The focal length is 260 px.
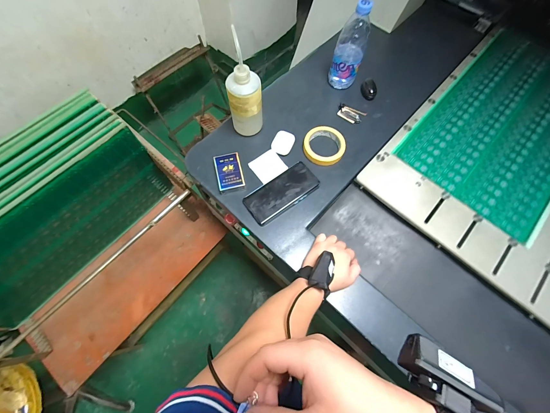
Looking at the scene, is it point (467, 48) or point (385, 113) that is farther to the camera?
point (467, 48)

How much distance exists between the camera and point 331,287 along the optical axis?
0.47 m

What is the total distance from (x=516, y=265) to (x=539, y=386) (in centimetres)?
21.5

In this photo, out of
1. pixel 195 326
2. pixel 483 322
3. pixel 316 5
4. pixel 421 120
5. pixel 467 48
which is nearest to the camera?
pixel 483 322

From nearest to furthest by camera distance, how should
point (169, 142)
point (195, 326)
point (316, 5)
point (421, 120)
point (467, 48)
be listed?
point (421, 120) < point (467, 48) < point (316, 5) < point (195, 326) < point (169, 142)

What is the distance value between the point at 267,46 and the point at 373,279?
158.9 centimetres

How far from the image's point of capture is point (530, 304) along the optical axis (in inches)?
19.44

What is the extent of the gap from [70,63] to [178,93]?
639 millimetres

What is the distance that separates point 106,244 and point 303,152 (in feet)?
2.38

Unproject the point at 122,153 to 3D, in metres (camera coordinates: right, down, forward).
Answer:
(-0.399, -0.140, 0.670)

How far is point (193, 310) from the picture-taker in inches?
50.55

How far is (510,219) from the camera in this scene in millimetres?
552

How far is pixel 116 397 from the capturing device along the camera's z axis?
3.830ft

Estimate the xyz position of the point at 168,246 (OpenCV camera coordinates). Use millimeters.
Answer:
(-362, 135, 863)

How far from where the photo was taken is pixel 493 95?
69.2 cm

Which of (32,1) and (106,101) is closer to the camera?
(32,1)

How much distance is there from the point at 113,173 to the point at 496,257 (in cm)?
92.5

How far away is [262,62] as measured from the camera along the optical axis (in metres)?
1.71

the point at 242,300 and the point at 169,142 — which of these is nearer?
the point at 242,300

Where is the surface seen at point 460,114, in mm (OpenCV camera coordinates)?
(486, -240, 667)

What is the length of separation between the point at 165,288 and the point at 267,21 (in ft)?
4.94

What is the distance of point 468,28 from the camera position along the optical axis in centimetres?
81.2

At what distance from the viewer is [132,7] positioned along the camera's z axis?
1.17m
